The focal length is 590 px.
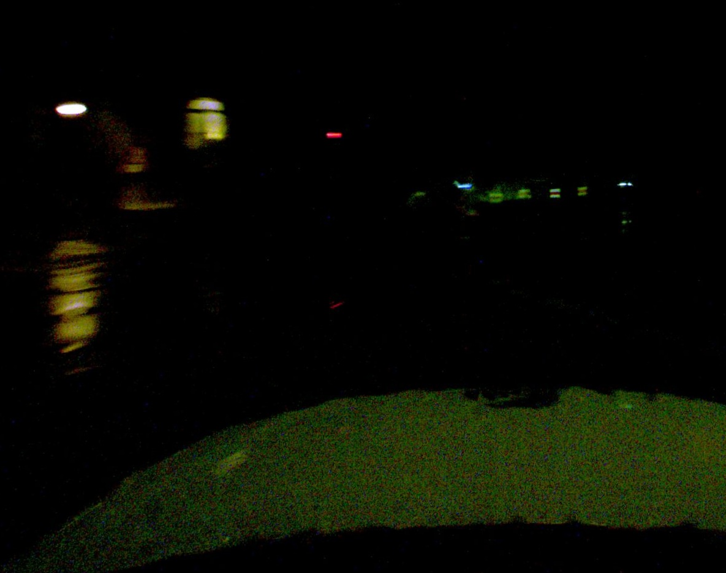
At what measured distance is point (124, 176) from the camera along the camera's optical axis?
24.7 metres

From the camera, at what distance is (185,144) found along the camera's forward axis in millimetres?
24767

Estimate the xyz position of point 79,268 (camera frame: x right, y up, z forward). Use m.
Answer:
(-4.41, 0.47, 11.07)

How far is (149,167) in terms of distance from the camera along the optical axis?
79.6 feet

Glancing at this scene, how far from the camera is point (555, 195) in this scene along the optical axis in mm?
22131

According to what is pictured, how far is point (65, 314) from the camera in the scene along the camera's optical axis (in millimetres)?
7415

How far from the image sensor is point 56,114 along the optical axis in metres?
26.5

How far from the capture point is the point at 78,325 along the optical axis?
703cm

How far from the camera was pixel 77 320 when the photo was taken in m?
7.05

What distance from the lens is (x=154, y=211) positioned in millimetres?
24054
